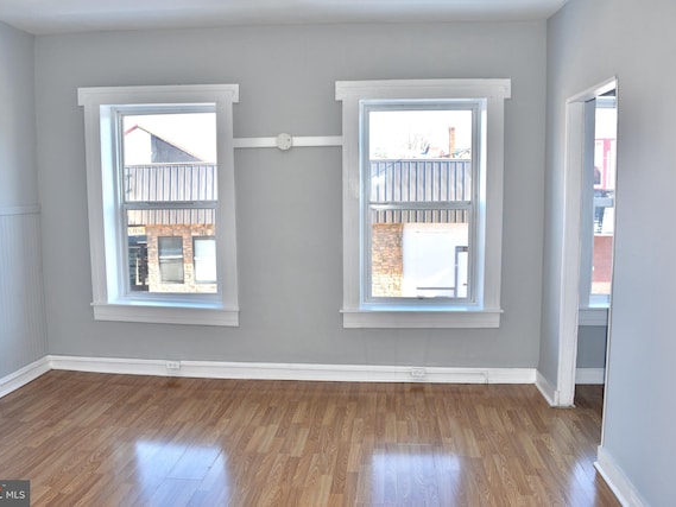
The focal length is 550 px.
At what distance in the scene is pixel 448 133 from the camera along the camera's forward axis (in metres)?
4.04

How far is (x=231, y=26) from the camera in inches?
153

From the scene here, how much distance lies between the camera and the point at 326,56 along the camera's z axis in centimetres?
389

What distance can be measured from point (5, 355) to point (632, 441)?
3.94 meters

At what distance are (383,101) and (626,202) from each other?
188 centimetres

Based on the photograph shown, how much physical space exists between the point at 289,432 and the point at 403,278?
148cm

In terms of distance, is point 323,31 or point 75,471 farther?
point 323,31

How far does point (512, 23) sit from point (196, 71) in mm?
2257

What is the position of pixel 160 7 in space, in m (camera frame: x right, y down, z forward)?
(-1.13, -1.57, 3.49)

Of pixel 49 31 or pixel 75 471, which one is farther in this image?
pixel 49 31

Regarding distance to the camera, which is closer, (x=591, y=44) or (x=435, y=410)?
(x=591, y=44)

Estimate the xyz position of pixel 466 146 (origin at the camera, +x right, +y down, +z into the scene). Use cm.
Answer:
(94, -78, 404)

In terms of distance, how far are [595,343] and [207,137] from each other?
3.27 m

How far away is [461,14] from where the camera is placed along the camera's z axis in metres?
3.69

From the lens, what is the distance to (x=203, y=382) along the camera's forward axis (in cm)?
411

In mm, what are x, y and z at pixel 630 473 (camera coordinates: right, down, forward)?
(1336, 1005, 2537)

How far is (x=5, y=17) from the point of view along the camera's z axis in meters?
3.66

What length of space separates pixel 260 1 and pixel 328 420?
2639 millimetres

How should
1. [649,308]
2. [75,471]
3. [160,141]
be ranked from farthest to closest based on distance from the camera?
[160,141] → [75,471] → [649,308]

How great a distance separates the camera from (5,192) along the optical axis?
3.86 metres

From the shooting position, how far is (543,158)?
12.8 ft

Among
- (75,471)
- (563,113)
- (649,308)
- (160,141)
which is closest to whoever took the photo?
(649,308)

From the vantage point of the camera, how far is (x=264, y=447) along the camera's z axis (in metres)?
3.10
